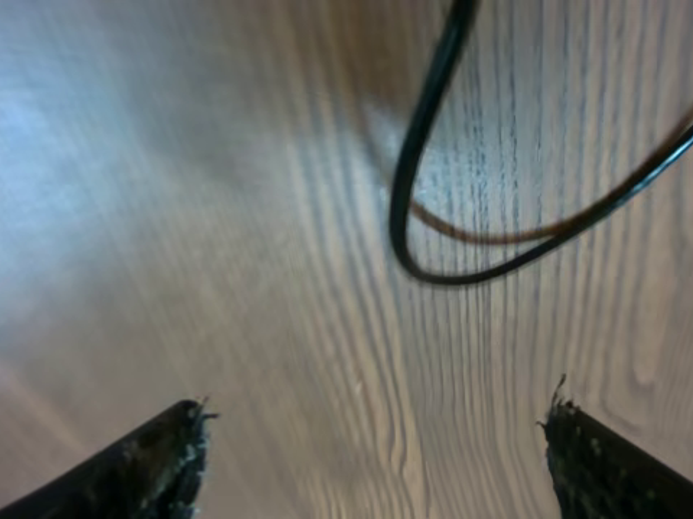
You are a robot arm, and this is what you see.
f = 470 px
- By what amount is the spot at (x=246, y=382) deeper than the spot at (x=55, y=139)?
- around 6.3 centimetres
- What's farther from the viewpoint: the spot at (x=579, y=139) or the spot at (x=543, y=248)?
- the spot at (x=543, y=248)
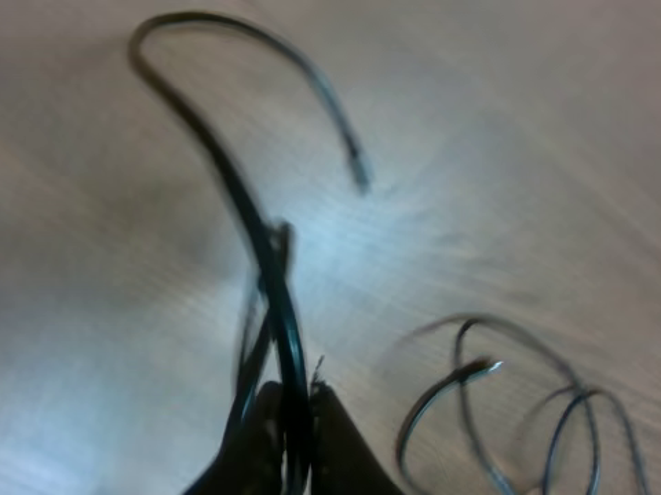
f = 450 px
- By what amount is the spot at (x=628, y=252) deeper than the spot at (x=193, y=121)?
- around 9.3 centimetres
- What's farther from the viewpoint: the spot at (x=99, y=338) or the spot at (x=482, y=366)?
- the spot at (x=482, y=366)
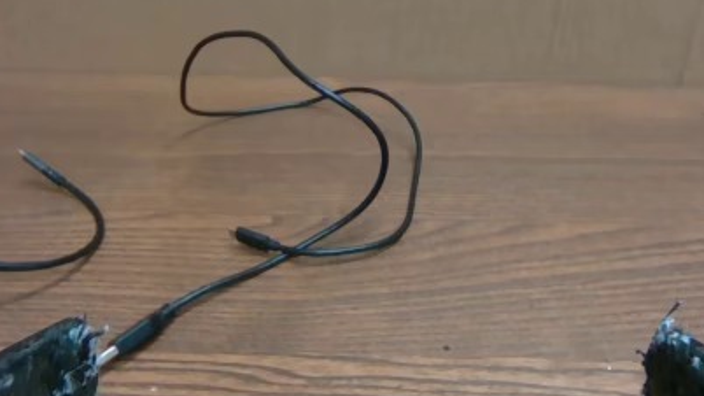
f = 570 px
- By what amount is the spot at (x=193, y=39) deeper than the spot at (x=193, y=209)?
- around 19.0 centimetres
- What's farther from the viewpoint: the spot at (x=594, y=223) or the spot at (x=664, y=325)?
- the spot at (x=594, y=223)
